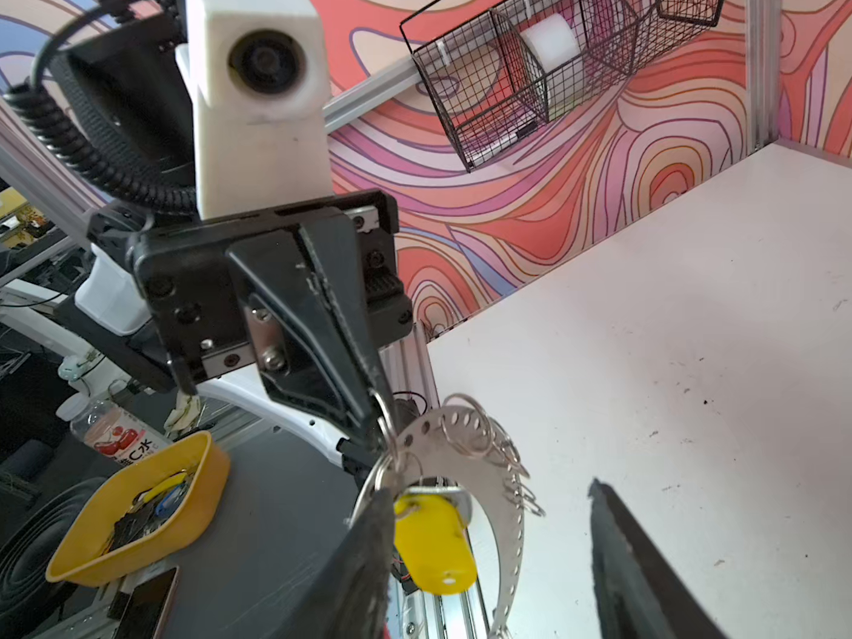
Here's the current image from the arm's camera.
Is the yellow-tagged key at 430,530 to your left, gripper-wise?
yes
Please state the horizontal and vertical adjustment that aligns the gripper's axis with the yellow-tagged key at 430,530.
left: 0.6 inches, down: 1.3 inches
